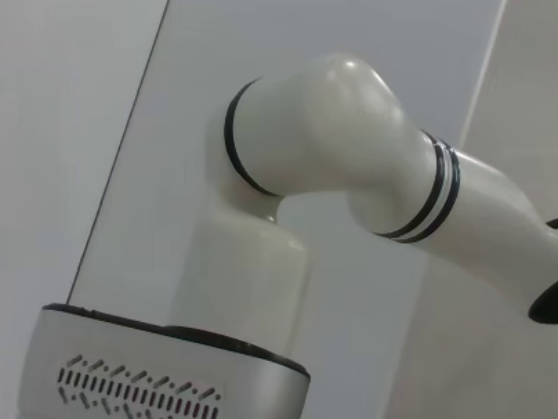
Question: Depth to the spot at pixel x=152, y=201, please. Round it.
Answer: 101 centimetres

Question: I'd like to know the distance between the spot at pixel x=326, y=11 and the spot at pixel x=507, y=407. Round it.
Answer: 117 centimetres

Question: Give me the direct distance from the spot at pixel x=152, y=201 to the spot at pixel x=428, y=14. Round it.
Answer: 40 centimetres

